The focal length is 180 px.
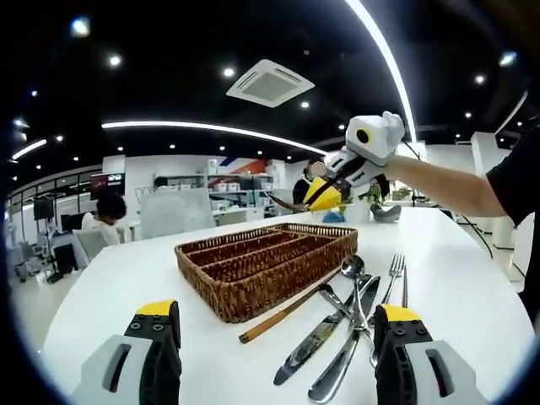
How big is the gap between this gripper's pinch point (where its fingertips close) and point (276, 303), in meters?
0.101

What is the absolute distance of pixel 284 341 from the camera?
5.54 inches

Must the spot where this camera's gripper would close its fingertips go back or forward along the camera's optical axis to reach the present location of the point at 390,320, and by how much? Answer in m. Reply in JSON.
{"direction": "back", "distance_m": 0.055}

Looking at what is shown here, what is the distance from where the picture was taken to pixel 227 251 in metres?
0.341

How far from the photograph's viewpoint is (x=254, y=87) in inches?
71.11

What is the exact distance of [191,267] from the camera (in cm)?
22.7

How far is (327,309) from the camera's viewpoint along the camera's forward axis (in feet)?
0.619

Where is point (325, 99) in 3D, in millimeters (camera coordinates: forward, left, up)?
(2501, -791, 2014)

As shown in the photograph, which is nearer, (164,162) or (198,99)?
(198,99)

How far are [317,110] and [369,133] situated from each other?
331.8 centimetres

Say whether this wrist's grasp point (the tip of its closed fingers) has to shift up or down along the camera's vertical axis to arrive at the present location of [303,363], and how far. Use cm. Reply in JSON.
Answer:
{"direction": "down", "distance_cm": 6.9}

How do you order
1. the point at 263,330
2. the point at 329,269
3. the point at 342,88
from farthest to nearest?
the point at 342,88 → the point at 329,269 → the point at 263,330

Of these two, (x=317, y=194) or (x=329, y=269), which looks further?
(x=329, y=269)

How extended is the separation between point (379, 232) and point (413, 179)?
0.356 m

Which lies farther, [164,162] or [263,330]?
[164,162]

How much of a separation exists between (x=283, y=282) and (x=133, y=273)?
341mm

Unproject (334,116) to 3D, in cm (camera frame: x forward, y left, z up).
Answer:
(305.6, -111.8, 204.8)

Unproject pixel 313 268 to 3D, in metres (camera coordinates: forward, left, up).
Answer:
(0.262, -0.052, -0.078)

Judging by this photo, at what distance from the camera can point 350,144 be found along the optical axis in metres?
0.255

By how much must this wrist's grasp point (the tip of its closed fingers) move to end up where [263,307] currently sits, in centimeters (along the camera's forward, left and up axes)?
(6.8, 1.6, -5.6)

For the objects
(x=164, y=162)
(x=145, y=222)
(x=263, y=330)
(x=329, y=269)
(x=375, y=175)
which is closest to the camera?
(x=263, y=330)

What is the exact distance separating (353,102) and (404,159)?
10.457 feet

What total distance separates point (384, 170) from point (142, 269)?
0.531m

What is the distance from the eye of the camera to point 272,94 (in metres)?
2.018

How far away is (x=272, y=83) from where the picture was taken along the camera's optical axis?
5.750ft

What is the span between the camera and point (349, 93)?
2.231 metres

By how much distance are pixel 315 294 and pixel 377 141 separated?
0.768 feet
